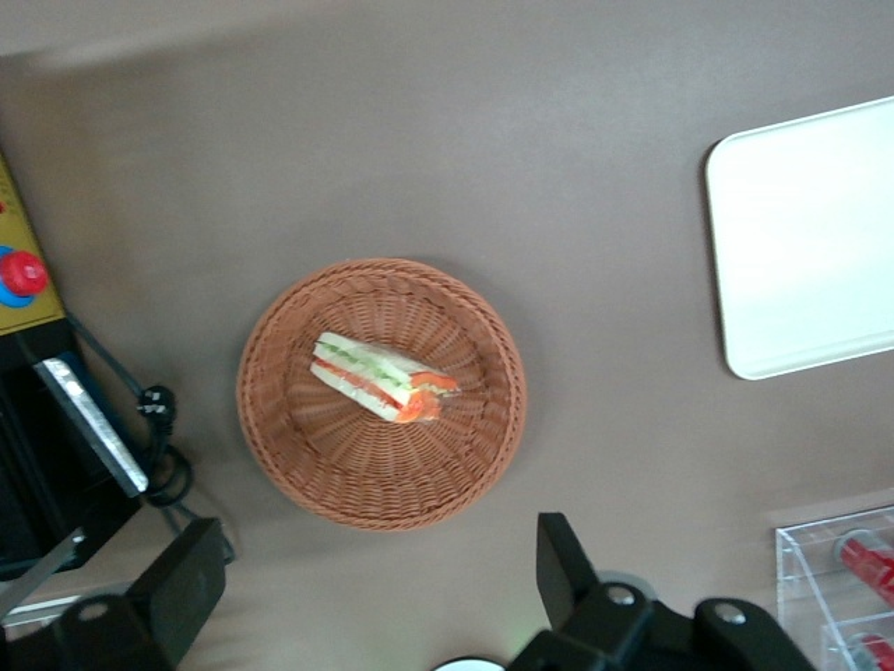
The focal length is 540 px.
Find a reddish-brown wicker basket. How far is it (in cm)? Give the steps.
Location: (365, 471)
Opposite edges: (238, 394), (525, 394)
Size in pixels = 525 − 238 = 287 px
Actual size ≈ 29.8 cm
Distance from the camera = focal length × actual size / size in pixels = 540 × 29.8 / 287 = 56.1 cm
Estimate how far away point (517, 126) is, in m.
0.539
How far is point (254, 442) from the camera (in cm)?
57.2
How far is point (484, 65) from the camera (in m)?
0.524
